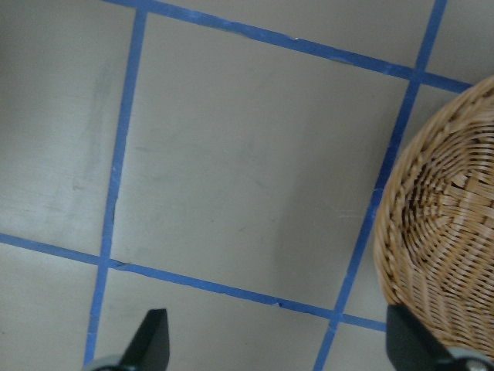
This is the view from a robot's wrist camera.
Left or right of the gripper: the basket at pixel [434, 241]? right
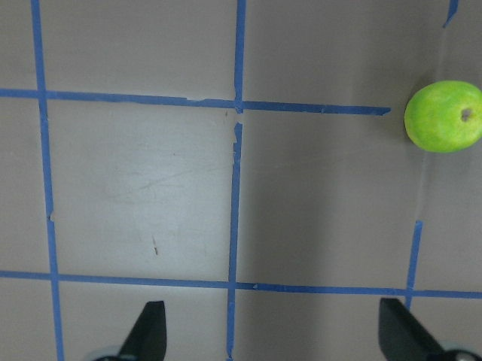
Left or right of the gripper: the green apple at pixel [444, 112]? right
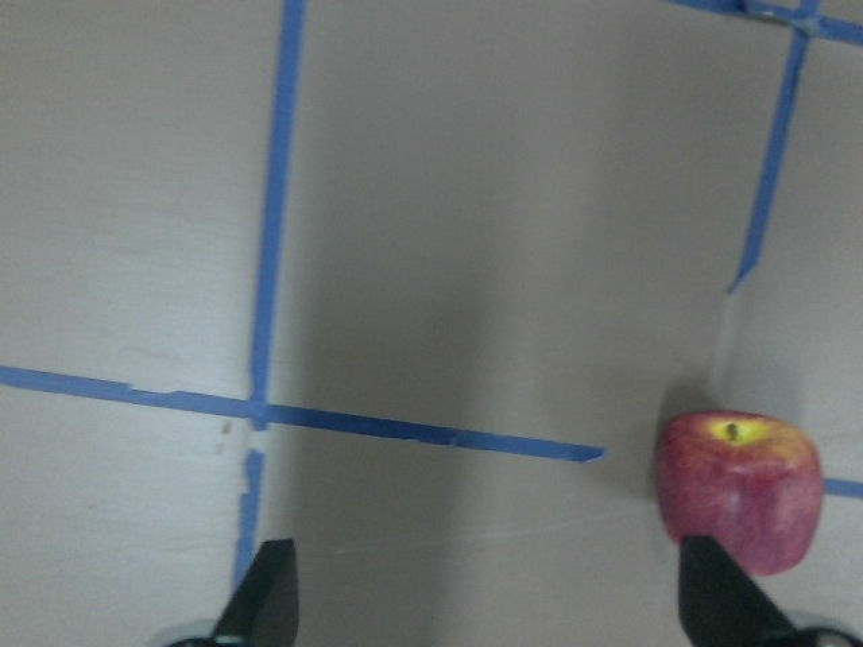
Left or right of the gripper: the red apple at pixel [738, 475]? right
